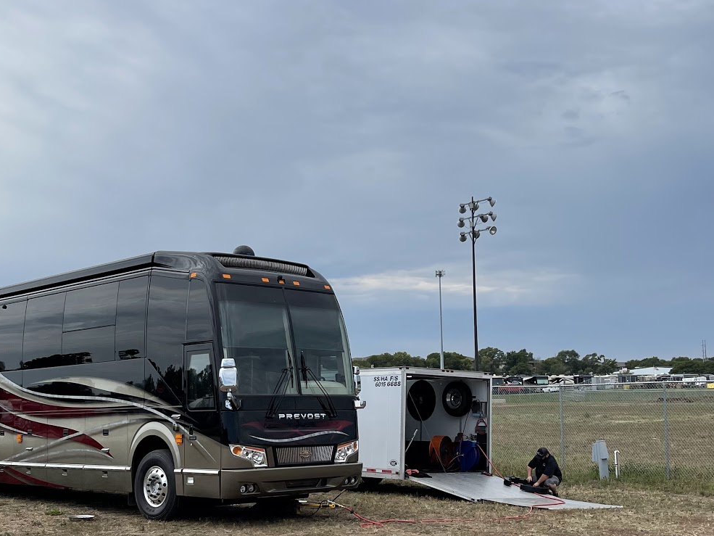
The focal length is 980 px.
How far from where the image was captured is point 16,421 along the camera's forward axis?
53.2 feet

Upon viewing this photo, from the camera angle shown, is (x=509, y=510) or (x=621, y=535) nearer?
(x=621, y=535)

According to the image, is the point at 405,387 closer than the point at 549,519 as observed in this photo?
No

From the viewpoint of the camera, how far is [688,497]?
53.1ft

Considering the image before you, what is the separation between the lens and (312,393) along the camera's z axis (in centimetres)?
1342

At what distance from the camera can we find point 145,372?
44.6ft

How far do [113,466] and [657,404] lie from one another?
169 ft

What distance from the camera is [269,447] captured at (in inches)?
501

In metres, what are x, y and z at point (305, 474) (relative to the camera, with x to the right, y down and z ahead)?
(-0.70, 2.81, 13.05)

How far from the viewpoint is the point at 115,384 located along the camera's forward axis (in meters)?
14.1

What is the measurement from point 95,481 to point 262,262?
4.19 meters

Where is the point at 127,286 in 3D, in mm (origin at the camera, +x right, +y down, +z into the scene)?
(-3344, 276, 14202)

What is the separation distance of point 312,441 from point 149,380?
7.97ft

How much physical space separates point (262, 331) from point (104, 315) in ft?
9.40

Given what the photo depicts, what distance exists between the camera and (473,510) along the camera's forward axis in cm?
1467

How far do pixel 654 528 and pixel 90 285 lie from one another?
29.1 feet

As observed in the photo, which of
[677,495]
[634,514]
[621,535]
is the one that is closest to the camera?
[621,535]

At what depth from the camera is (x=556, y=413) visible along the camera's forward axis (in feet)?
183

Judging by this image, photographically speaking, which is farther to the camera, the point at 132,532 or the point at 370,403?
the point at 370,403

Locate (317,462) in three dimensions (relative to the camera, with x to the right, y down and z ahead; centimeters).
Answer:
(-54, 268, 1326)

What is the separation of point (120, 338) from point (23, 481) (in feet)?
12.8

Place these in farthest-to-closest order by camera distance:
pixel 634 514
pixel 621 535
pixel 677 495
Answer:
pixel 677 495, pixel 634 514, pixel 621 535

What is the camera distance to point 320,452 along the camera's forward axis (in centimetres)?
1330
